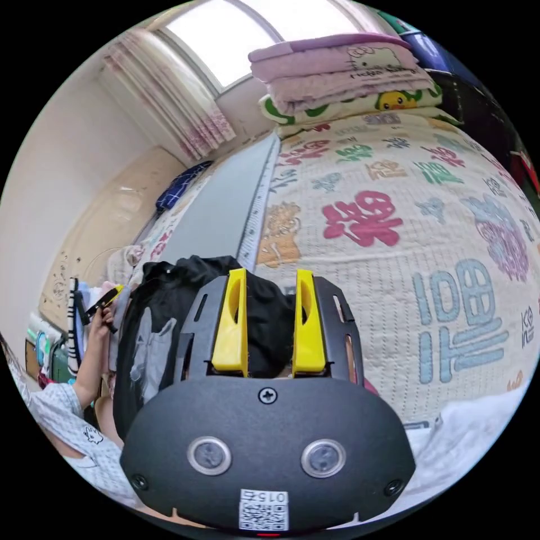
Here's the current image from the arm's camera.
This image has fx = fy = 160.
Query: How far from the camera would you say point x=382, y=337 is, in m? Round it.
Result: 0.16 m
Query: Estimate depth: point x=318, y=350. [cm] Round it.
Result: 6 cm
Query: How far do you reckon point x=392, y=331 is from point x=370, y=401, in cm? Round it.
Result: 17 cm
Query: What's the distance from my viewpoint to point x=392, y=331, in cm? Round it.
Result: 16 cm
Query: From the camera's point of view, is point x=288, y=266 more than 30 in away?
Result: no
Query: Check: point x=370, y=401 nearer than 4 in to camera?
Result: yes
